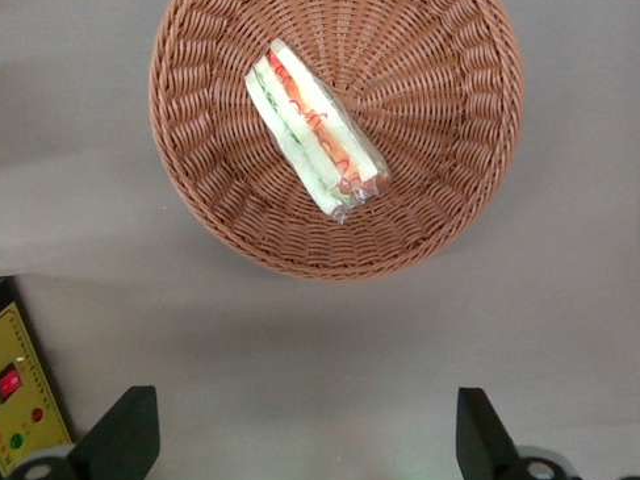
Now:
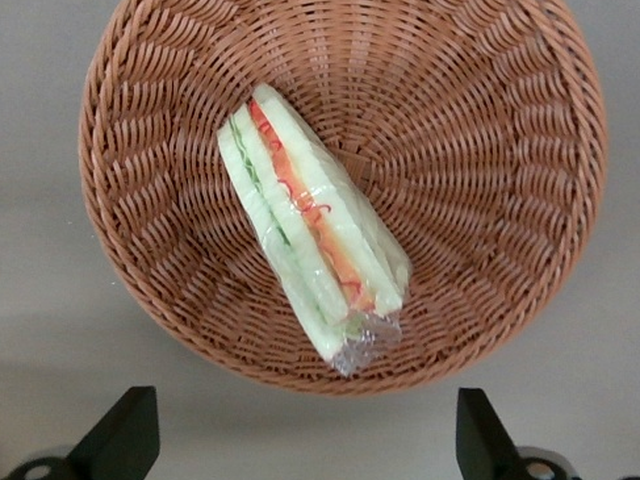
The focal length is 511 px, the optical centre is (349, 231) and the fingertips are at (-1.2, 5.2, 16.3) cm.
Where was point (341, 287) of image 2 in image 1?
[335, 165]
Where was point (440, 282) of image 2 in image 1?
[415, 193]
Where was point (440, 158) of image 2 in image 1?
[407, 92]
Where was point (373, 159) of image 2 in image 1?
[358, 94]
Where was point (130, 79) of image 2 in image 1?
[185, 38]
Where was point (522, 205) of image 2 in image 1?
[470, 126]
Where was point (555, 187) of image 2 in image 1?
[490, 107]
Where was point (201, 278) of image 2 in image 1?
[234, 194]
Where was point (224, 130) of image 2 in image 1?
[249, 75]
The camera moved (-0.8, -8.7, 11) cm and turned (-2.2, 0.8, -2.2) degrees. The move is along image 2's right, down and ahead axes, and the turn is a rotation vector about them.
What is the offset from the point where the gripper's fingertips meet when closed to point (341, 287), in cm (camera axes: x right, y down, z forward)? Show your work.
Match in image 1: (335, 165)
Lens distortion: small
Corrected for the turn = (335, 165) rotated by (2.2, -0.8, 2.2) degrees = (331, 144)
Shift in y = 144 - 287 = -143 px
Pixels from centre = 144 - 231 = -87 px
Depth = (focal length * move down - pixels from centre * move ahead) / shift = (511 * (-8.7) - (-87) * 11) / (-143) = (-4445.7 - (-957)) / (-143) = -3488.7 / (-143) = 24.4 cm
Right of the camera = (x - centre x) * depth / focal length = (341 - 349) * 24.4 / 511 = -0.4 cm
Down from the camera = (y - centre y) * depth / focal length = (287 - 231) * 24.4 / 511 = 2.7 cm
Offset = (right, down, depth) - fingertips = (-0.4, 2.7, 24.4) - (-1.2, 5.2, 16.3) = (0.8, -2.5, 8.1) cm
Between the fingers? no
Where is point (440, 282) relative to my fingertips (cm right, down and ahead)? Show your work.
Match in image 1: (415, 193)
Lens distortion: small
Corrected for the turn = (415, 193) rotated by (2.2, -0.8, 2.2) degrees = (410, 176)
Shift in y = 176 - 282 = -106 px
Pixels from centre = 176 - 231 = -55 px
Depth = (focal length * move down - pixels from centre * move ahead) / shift = (511 * (-8.7) - (-55) * 11) / (-106) = (-4445.7 - (-605)) / (-106) = -3840.7 / (-106) = 36.2 cm
Right of the camera = (x - centre x) * depth / focal length = (440 - 349) * 36.2 / 511 = 6.4 cm
Down from the camera = (y - centre y) * depth / focal length = (282 - 231) * 36.2 / 511 = 3.6 cm
Offset = (right, down, depth) - fingertips = (6.4, 3.6, 36.2) - (-1.2, 5.2, 16.3) = (7.6, -1.6, 19.9) cm
Between the fingers? no
